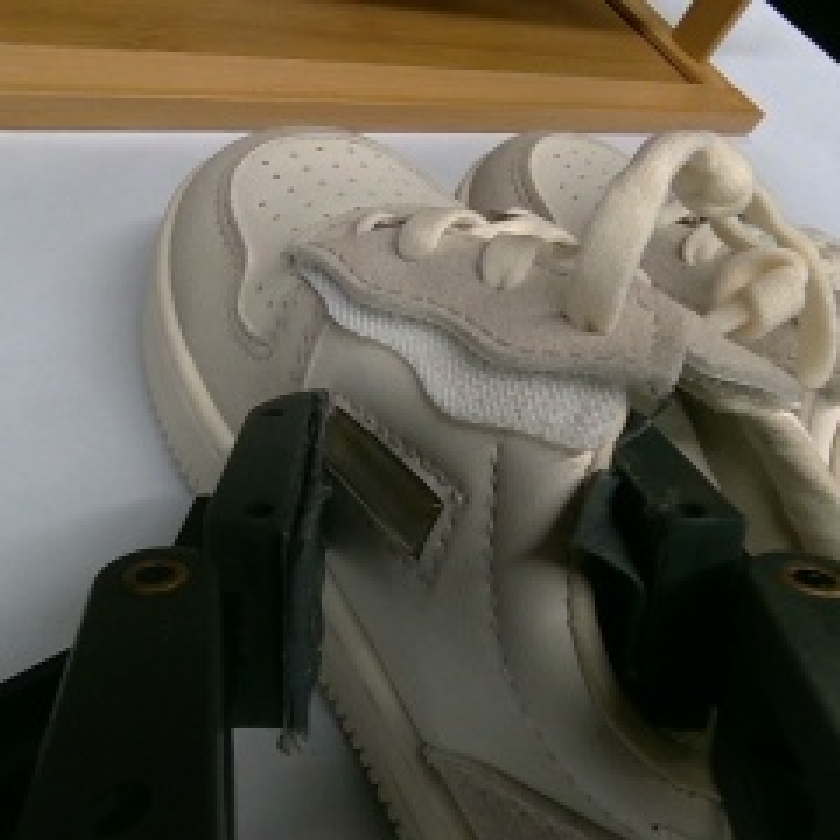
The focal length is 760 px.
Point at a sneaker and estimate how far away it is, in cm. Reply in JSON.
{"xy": [344, 288], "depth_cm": 10.1}
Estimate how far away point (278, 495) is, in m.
0.077
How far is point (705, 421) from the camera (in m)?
0.104
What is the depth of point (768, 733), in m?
0.065
